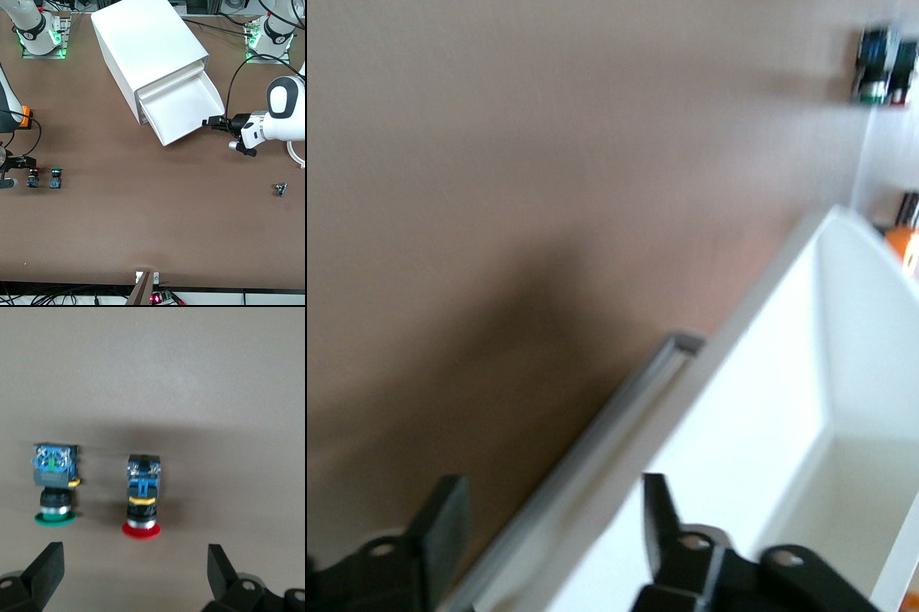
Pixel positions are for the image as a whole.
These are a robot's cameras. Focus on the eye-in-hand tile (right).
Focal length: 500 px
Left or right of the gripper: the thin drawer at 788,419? right
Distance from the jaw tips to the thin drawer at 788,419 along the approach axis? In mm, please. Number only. 166
